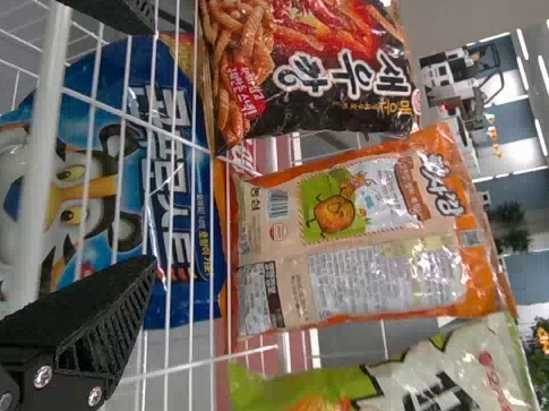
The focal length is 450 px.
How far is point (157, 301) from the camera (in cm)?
37.3
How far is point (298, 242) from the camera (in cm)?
34.2
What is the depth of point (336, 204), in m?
0.35
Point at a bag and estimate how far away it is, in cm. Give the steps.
Pixel: (312, 60)
Opposite edges: (210, 71), (404, 51)
Size in the image = sqrt((404 - 210)^2 + (71 - 51)^2) = 195 px
True size: about 18.4 cm
Depth = focal length * true size / size in the image = 450 * 18.4 / 195 = 42.5 cm
